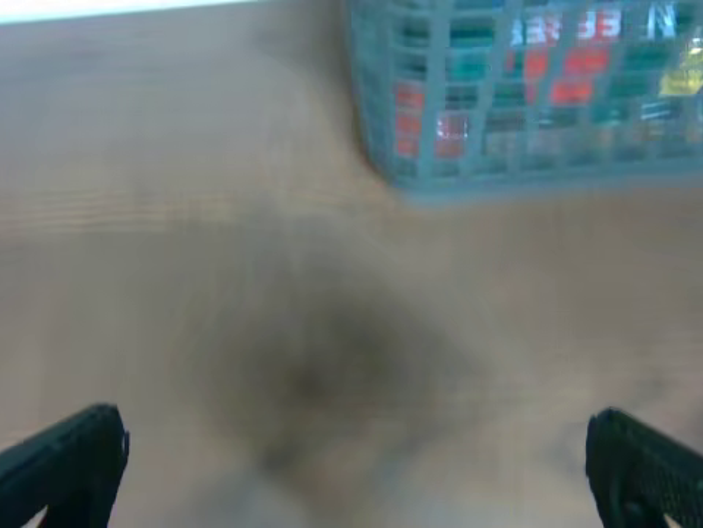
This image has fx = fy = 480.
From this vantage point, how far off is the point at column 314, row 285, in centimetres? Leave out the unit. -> 36.6
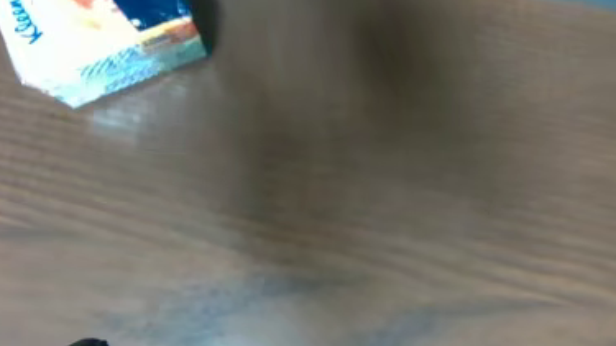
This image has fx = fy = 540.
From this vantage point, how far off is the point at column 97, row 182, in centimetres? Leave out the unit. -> 27.8
